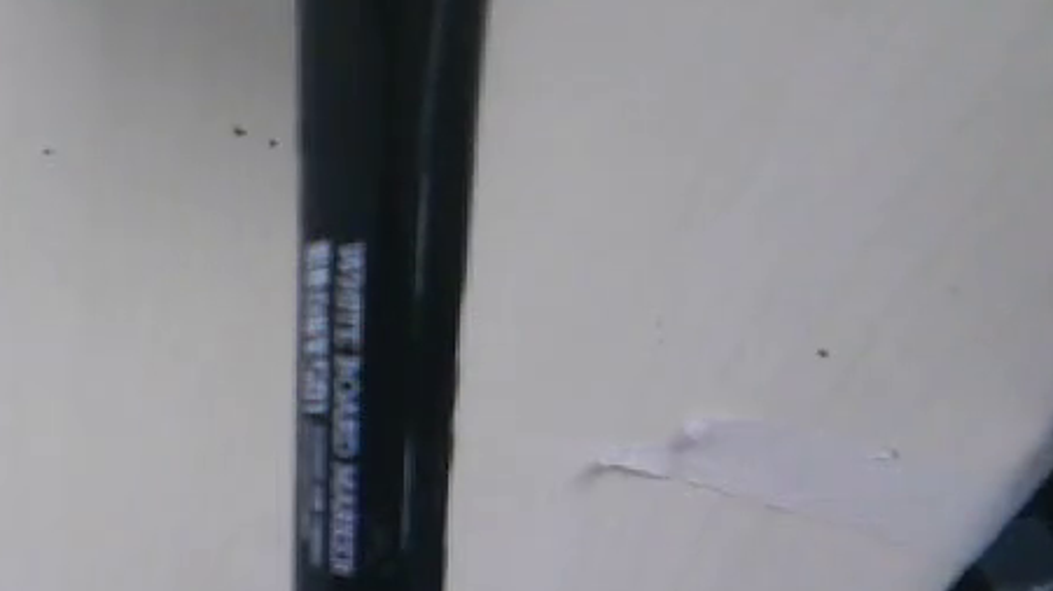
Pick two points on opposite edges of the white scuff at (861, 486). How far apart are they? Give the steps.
True span ≈ 6.0 cm
Edges: (668, 440), (970, 513)
Span in the image = √((970 - 668)² + (513 - 440)²) = 311 px
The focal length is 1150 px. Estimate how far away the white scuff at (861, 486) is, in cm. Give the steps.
Distance from the camera = focal length · true span / span in the image = 1150 · 6.0 / 311 = 22.2 cm
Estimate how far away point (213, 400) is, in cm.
23.2
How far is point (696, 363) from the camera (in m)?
0.211
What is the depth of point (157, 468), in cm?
24.6
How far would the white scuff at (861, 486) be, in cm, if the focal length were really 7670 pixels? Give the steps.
Distance from the camera = focal length · true span / span in the image = 7670 · 6.0 / 311 = 148.0 cm
